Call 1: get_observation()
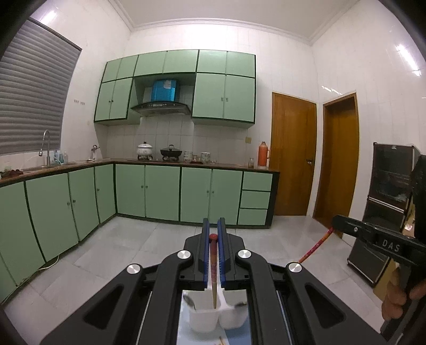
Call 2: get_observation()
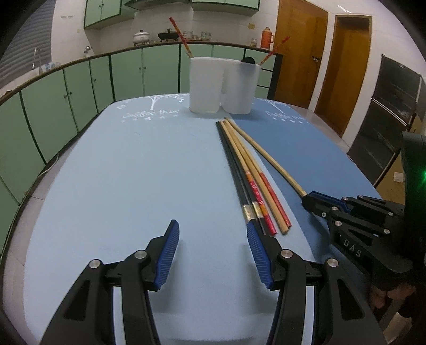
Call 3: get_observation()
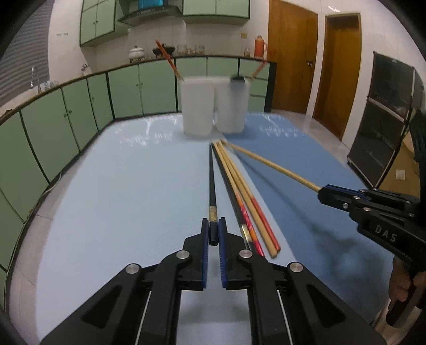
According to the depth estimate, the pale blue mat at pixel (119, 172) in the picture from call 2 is 0.2 meters from the camera.
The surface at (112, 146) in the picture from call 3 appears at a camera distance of 0.3 meters.
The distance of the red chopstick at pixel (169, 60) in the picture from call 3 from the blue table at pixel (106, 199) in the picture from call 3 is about 0.3 meters.
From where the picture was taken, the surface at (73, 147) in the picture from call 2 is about 0.2 meters away.
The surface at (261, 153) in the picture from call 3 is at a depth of 0.3 meters.
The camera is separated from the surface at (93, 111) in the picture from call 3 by 1.4 meters.
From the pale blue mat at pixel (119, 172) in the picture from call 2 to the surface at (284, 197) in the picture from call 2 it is 0.2 meters.
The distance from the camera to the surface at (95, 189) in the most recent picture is 0.2 meters.
